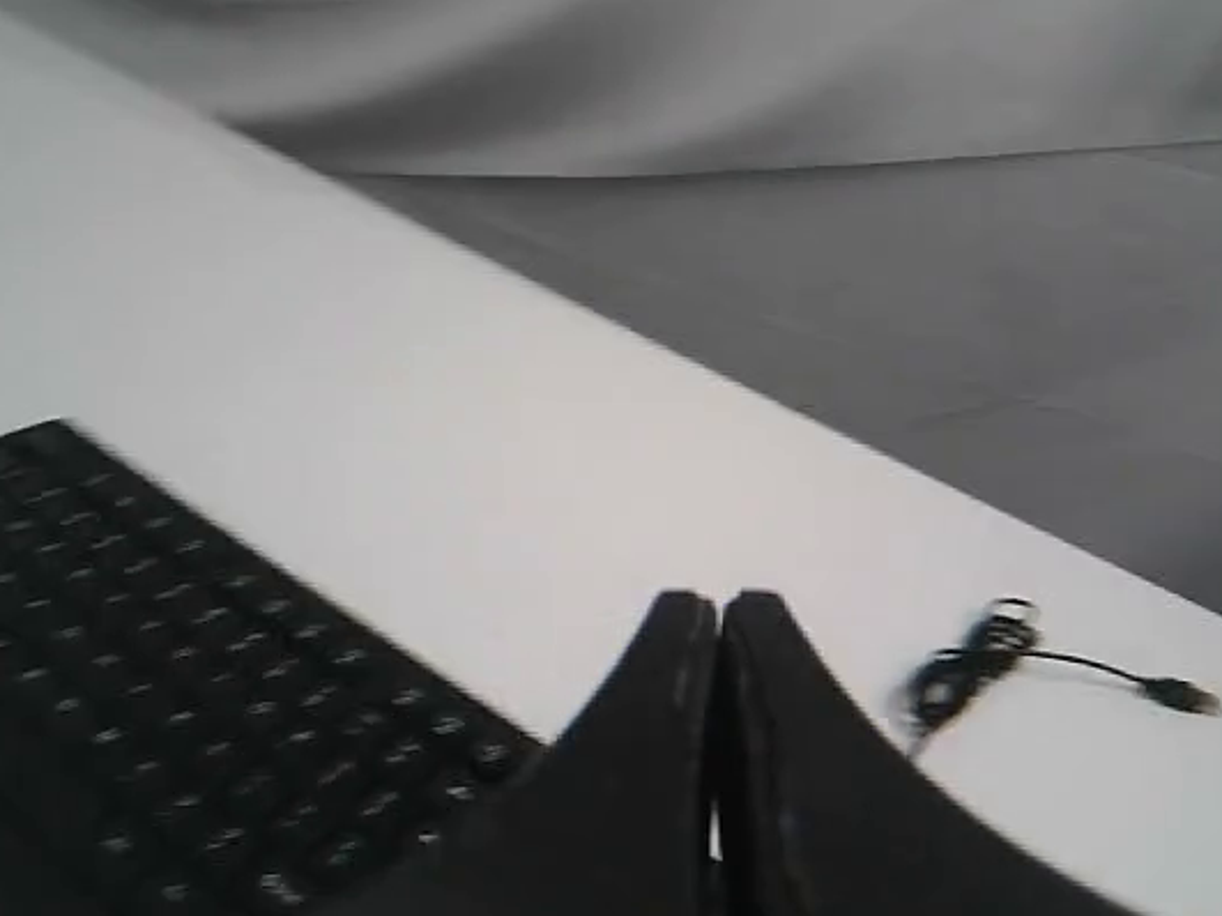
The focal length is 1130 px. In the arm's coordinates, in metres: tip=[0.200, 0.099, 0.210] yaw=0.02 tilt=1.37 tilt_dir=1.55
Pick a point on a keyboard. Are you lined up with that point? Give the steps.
Keyboard: pixel (178, 693)
Spot straight below the gripper: below the image
Offset right in the image ≈ -0.122 m
Offset up in the image ≈ 0.184 m
Image right, in the arm's axes = (cos(yaw), sin(yaw)) = (cos(0.02), sin(0.02)) = (1.000, 0.020)
Image up, in the arm's axes = (-sin(yaw), cos(yaw)) = (-0.020, 1.000)
Move = offset right * image right + offset up * image up = -0.122 * (1.000, 0.020) + 0.184 * (-0.020, 1.000) = (-0.126, 0.182) m
New position = tip + move = (0.200, 0.099) + (-0.126, 0.182) = (0.074, 0.281) m
Length of the move = sqrt((-0.126)^2 + 0.182^2) = 0.221 m
Lined up (within 0.02 m)? 0.221 >= 0.02, so no
